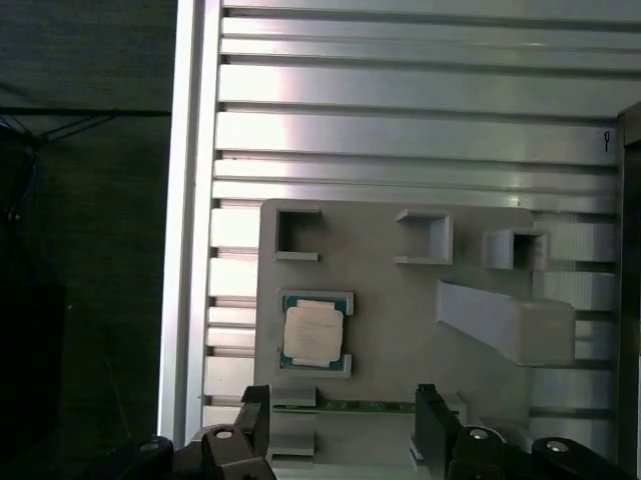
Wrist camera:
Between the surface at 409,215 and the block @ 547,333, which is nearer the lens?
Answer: block @ 547,333
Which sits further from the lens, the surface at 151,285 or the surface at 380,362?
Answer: surface at 151,285
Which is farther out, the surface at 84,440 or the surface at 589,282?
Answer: surface at 84,440
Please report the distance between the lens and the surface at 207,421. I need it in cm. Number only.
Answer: 31.7
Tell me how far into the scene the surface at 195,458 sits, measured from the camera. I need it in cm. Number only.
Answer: 10.3
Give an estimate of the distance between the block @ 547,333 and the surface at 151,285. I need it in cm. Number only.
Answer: 115.6
